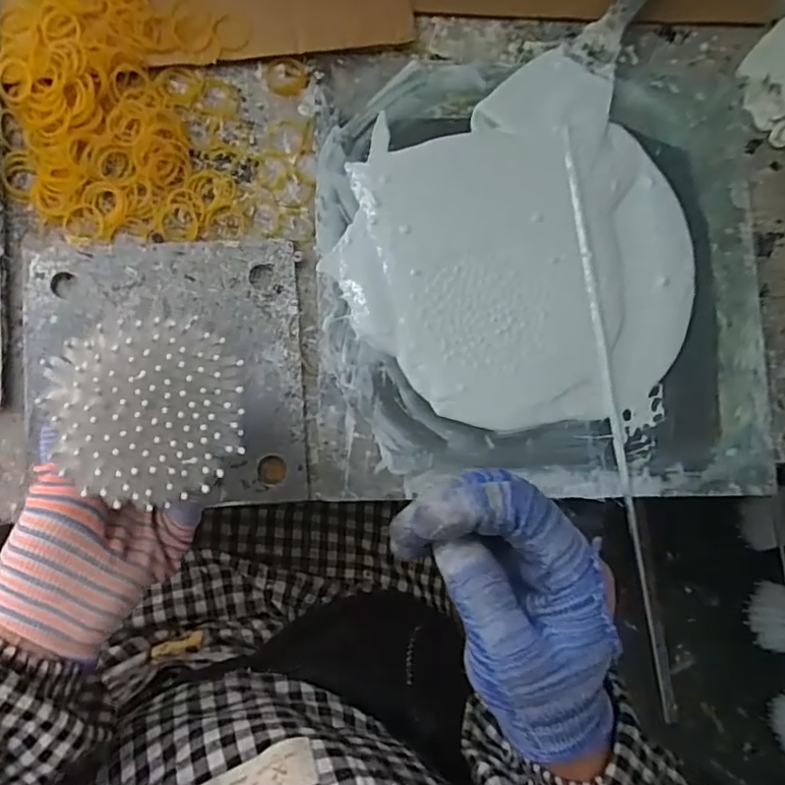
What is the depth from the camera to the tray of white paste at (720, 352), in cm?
46.0
